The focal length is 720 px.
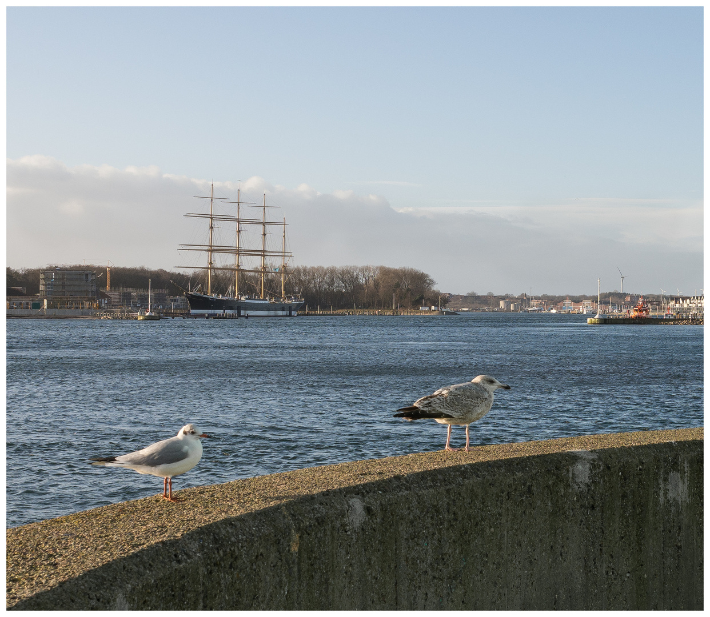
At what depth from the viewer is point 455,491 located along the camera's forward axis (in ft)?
14.1

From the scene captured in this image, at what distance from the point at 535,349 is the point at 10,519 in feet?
190

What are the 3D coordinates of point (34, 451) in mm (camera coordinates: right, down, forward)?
(-7007, 3126, 15688)

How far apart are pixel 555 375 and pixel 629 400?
11102 millimetres

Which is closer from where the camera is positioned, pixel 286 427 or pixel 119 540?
pixel 119 540

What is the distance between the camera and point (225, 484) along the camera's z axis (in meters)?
4.82

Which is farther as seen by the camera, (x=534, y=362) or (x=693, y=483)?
(x=534, y=362)

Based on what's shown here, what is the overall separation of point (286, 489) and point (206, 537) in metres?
0.91

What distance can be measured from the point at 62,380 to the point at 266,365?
1271 centimetres

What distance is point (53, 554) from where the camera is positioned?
134 inches

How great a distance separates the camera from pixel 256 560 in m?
3.57

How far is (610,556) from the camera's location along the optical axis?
462 centimetres

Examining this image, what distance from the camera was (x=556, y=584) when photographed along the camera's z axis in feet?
14.5

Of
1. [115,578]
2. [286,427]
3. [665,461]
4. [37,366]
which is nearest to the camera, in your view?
[115,578]

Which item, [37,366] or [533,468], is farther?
[37,366]

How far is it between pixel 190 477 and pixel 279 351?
4605cm

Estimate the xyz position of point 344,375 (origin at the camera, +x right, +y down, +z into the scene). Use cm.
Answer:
(-51, 341, 3647)

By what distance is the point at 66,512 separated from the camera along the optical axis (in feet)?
36.0

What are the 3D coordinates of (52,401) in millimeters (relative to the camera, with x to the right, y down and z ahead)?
(-10701, 3304, 25406)

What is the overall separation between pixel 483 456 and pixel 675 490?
52.2 inches

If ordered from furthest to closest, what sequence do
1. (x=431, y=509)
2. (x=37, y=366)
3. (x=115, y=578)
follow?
(x=37, y=366)
(x=431, y=509)
(x=115, y=578)

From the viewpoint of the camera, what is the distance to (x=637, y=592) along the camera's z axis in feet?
15.3

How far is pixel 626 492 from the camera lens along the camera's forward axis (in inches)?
189
